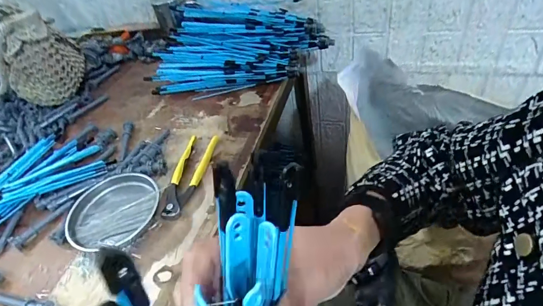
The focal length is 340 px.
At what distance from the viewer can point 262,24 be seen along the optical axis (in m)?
0.745

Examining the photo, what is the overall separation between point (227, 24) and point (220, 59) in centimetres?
9.7

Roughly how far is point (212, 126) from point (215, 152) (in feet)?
0.235

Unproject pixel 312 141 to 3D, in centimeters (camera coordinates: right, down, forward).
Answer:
(13.3, -3.8, 109.0)

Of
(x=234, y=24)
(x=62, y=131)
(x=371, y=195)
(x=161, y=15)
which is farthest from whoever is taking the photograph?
(x=161, y=15)

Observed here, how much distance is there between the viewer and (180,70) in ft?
2.306

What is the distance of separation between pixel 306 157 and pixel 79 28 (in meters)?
0.786

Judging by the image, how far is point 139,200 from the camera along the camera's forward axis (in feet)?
1.686

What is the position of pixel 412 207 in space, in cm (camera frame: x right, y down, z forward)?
(13.1, 5.1, 31.5)

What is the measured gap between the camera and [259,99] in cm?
66.1

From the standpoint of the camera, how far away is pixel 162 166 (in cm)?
55.0

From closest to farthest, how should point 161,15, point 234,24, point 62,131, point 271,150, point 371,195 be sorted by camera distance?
point 371,195, point 62,131, point 234,24, point 161,15, point 271,150

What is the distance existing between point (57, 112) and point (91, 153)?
196 millimetres

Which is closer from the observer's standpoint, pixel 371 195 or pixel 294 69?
pixel 371 195

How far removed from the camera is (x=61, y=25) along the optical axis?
3.299ft

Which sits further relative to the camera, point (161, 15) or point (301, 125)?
point (301, 125)

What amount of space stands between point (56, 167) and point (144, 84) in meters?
0.238

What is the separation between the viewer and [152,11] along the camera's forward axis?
0.903 metres

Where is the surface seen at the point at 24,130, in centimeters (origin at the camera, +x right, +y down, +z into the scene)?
(-49.9, -4.6, 68.4)

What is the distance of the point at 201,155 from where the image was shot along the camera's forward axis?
1.878ft

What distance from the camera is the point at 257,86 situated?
0.689 meters

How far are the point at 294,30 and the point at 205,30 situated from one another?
0.201 meters

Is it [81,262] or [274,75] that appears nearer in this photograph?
[81,262]
